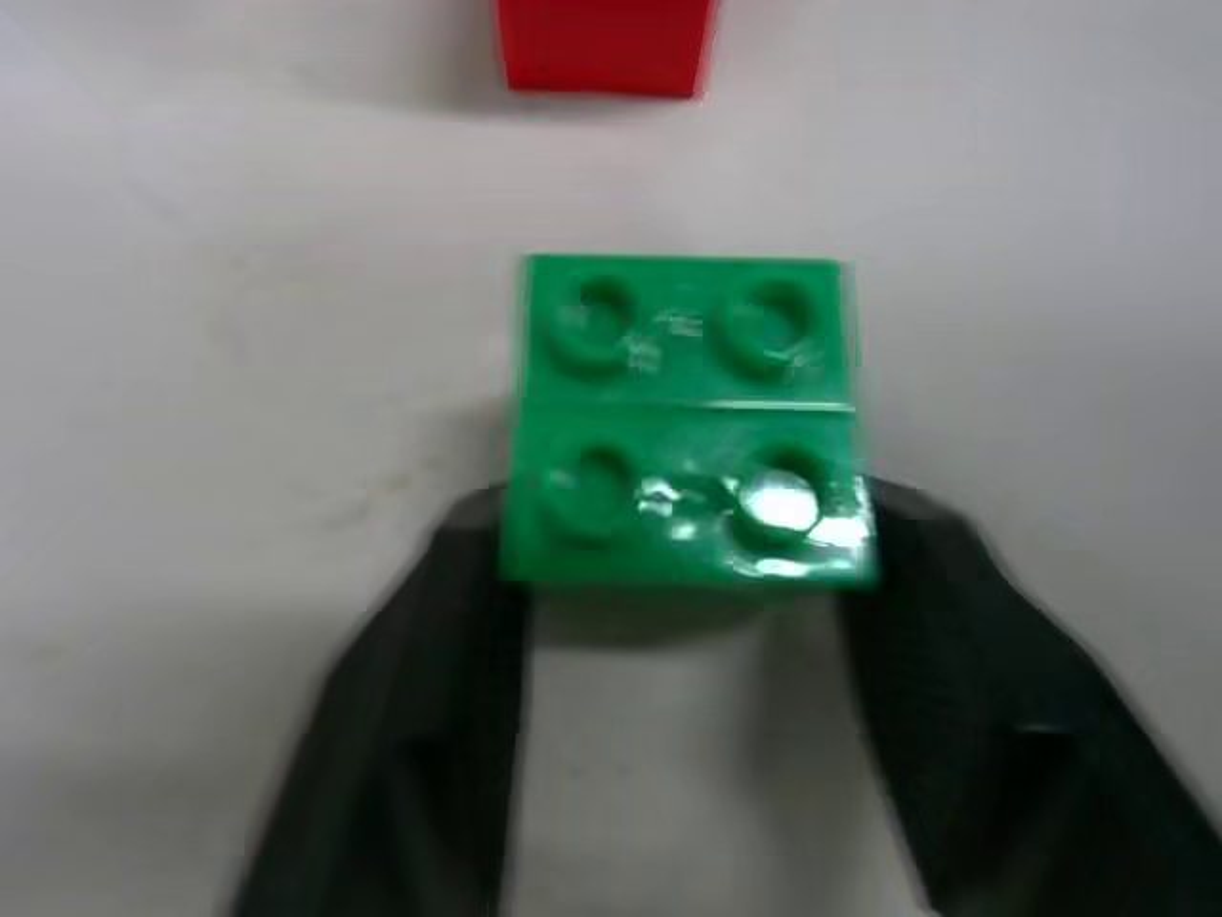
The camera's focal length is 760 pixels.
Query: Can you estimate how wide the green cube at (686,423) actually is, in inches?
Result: It's about 1.4 inches across.
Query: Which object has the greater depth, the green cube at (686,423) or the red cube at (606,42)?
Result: The red cube is more distant.
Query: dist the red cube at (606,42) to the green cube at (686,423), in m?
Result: About 0.059 metres, straight-line.
